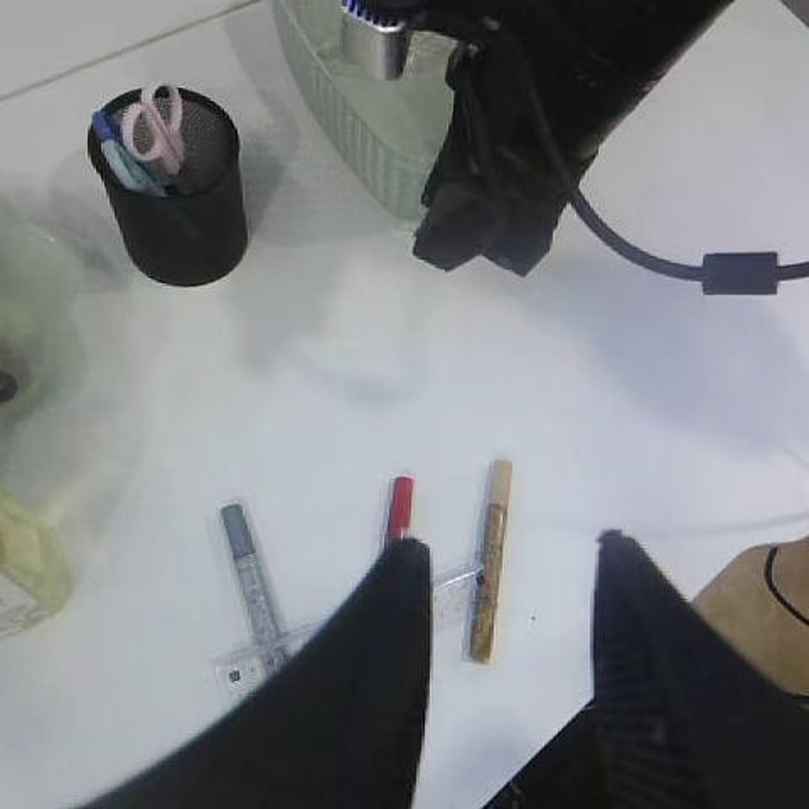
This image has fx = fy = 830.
What is the projected distance from the fingertips to the gold glue pen at (494,558) along the approach direction, in cm? Reply in plain English.
Answer:
35.0 cm.
How far laterally do the gripper fingers have to travel to be aligned with the gold glue pen at (494,558), in cm? Reply in plain English.
Answer:
About 0.8 cm left.
